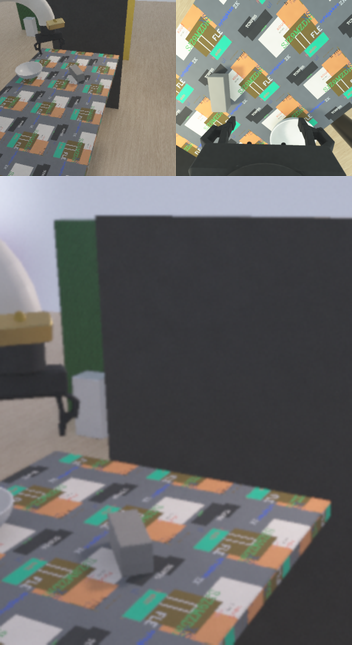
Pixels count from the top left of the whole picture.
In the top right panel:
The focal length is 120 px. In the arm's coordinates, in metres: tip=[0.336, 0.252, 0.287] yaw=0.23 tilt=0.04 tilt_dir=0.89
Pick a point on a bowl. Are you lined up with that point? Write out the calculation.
Bowl: at (287, 132)
Where the gripper would land: (265, 82)
Gap right in the picture ≈ 0.084 m
Gap up in the picture ≈ -0.190 m
Picture right, in the arm's axes = (cos(yaw), sin(yaw)) = (cos(0.23), sin(0.23)) = (0.974, 0.228)
Picture up, in the arm's axes = (-sin(yaw), cos(yaw)) = (-0.228, 0.974)
Move = gap right × picture right + gap up × picture up = 0.084 × (0.974, 0.228) + (-0.190) × (-0.228, 0.974) = (0.125, -0.166) m
Goal = tip + move = (0.336, 0.252) + (0.125, -0.166) = (0.461, 0.086) m
Length of the move = √(0.125² + (-0.166)²) = 0.208 m
Lined up (within 0.02 m)? 0.208 ≥ 0.02, so no
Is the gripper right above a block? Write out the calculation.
Block: at (219, 92)
Where the gripper would land: (265, 82)
Gap right in the picture ≈ -0.131 m
Gap up in the picture ≈ -0.015 m
Picture right, in the arm's axes = (cos(yaw), sin(yaw)) = (cos(0.23), sin(0.23)) = (0.974, 0.228)
Picture up, in the arm's axes = (-sin(yaw), cos(yaw)) = (-0.228, 0.974)
Move = gap right × picture right + gap up × picture up = -0.131 × (0.974, 0.228) + (-0.015) × (-0.228, 0.974) = (-0.124, -0.044) m
Goal = tip + move = (0.336, 0.252) + (-0.124, -0.044) = (0.212, 0.208) m
Length of the move = √((-0.124)² + (-0.044)²) = 0.132 m
Lined up (within 0.02 m)? 0.132 ≥ 0.02, so no
